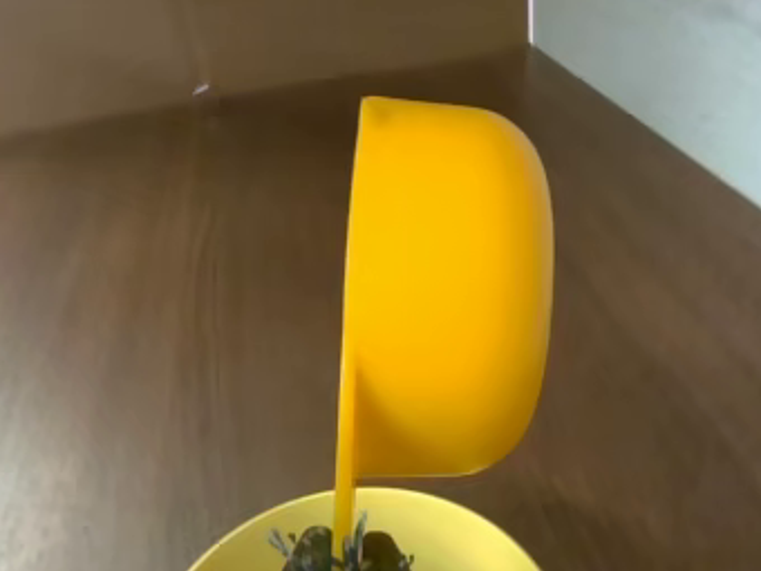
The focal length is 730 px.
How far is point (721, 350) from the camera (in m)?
0.409
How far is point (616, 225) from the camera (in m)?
0.538
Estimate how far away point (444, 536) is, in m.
0.238
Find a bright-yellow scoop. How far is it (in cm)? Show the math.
Pixel: (448, 220)
Edges: (343, 317), (547, 328)
Apparent size = √((547 − 343)² + (328 − 317)²) = 204 px
True size ≈ 2.9 cm
Distance = focal length × true size / apparent size = 730 × 2.9 / 204 = 10.4 cm
